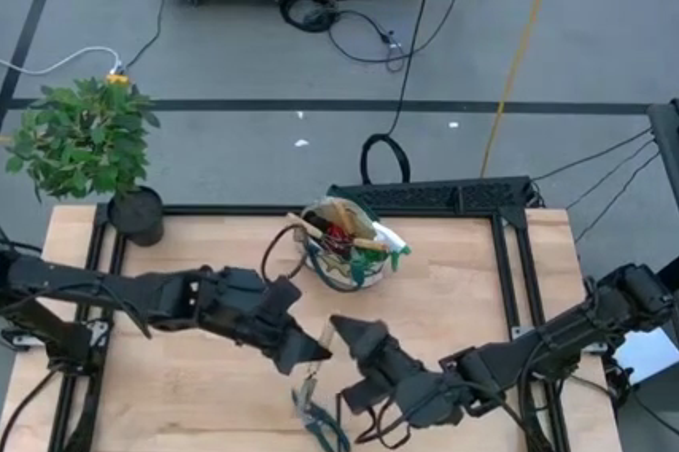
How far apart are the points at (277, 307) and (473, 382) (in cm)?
27.8
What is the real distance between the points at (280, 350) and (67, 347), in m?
0.439
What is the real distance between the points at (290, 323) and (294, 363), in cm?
12.0
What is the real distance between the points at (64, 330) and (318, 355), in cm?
45.3
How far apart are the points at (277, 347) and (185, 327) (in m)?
0.126
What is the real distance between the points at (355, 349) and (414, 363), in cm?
9.9
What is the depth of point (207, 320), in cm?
69.5
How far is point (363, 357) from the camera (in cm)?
63.1
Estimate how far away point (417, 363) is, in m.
0.679
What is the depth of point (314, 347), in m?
0.746
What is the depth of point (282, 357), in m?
0.663
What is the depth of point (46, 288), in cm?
64.6
